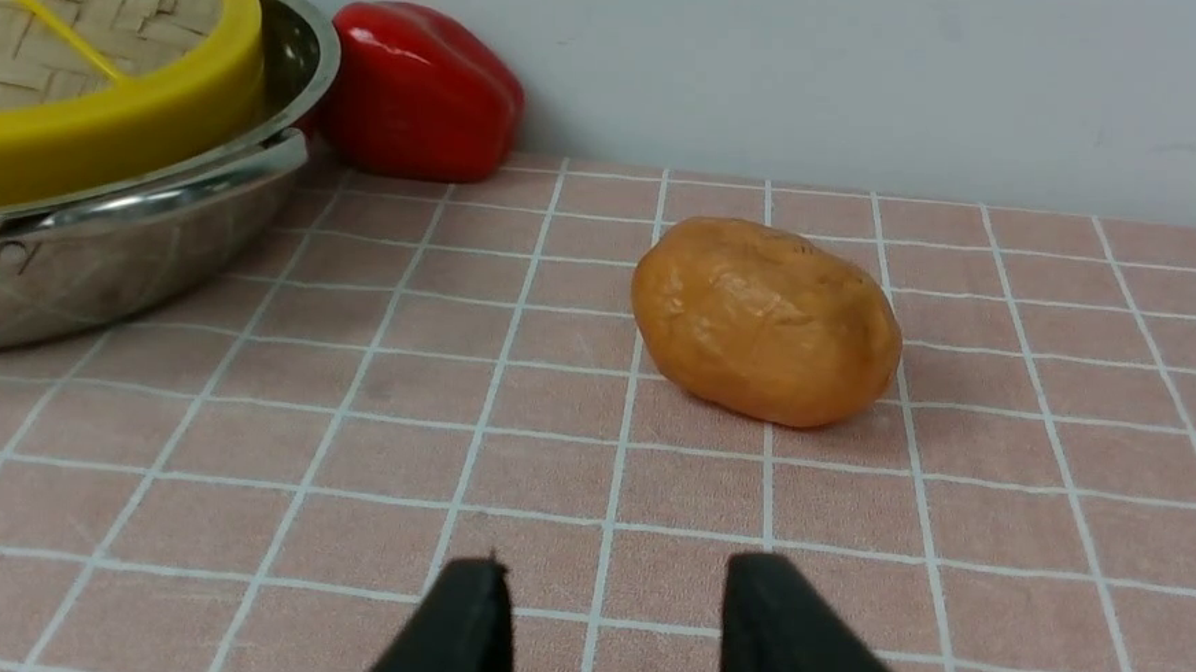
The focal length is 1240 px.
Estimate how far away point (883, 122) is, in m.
0.562
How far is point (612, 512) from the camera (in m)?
0.380
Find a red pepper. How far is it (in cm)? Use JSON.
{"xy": [421, 111], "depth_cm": 54.5}
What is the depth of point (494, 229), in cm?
53.5
